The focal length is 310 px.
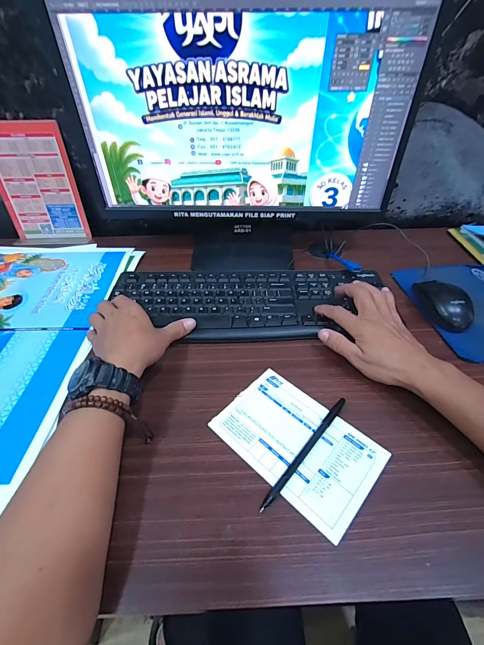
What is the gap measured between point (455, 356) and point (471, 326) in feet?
0.199

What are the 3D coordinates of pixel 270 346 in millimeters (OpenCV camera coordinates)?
(40, 33, 427)

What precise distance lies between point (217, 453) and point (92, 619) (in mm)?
152

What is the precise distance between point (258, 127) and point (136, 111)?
0.593 feet

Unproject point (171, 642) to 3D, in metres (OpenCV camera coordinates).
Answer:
(-0.145, 0.654, 0.631)

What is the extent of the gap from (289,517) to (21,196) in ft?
2.373

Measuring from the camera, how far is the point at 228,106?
446 millimetres

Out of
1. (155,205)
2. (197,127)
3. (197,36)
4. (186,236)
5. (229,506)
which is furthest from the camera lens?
(186,236)

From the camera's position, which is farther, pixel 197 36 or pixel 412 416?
pixel 197 36

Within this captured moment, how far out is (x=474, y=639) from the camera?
2.529ft

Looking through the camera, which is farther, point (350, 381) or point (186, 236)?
point (186, 236)

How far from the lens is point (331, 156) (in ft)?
1.590

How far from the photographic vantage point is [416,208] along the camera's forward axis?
0.684 m

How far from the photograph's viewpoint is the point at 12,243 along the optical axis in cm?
64.2

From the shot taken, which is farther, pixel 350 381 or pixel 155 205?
pixel 155 205

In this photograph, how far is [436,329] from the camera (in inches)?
17.71

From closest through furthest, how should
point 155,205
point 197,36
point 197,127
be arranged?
point 197,36 → point 197,127 → point 155,205

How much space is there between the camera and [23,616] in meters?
0.189

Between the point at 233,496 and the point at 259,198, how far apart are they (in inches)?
17.67

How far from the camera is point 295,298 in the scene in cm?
47.8

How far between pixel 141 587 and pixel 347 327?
0.332 m

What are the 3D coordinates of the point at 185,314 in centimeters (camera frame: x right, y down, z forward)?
(-8.3, -1.2, 45.4)

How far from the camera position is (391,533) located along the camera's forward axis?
0.271m
